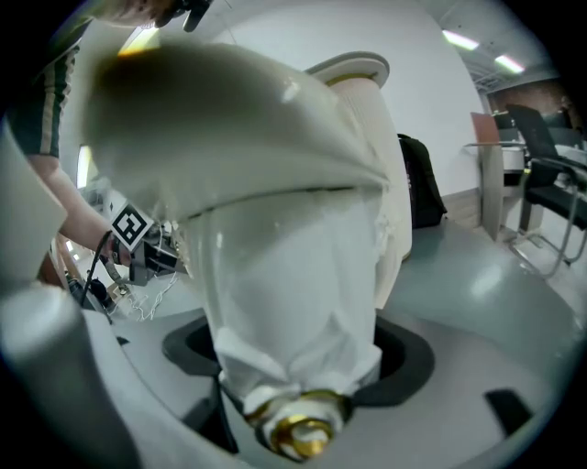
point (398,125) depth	58.4 centimetres
